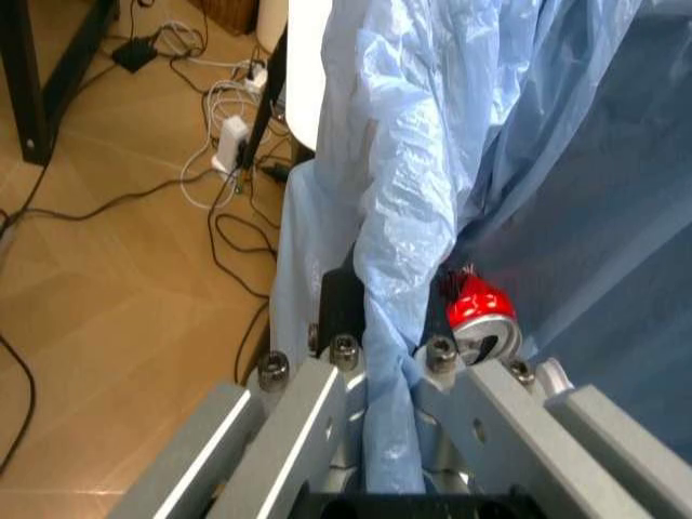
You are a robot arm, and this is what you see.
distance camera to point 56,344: 0.818 m
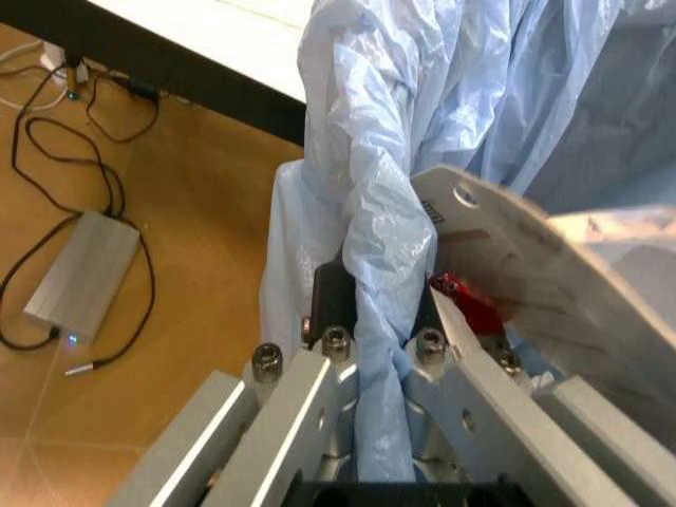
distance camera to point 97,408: 0.761 m
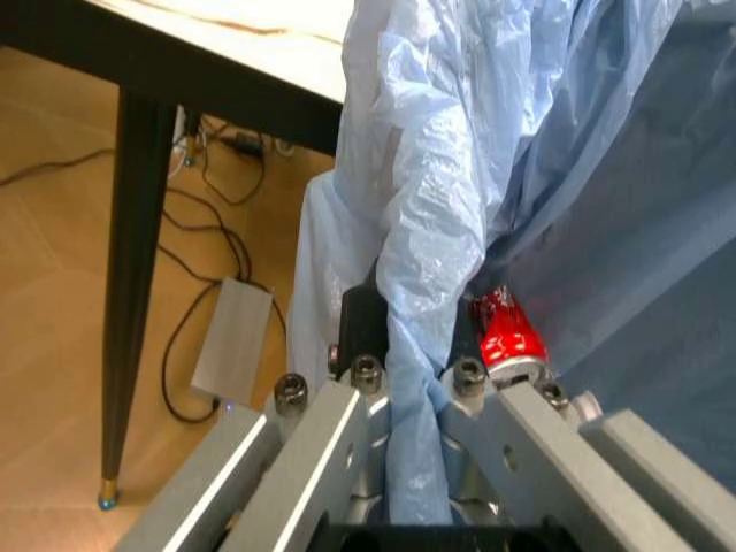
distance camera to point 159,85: 0.237 m
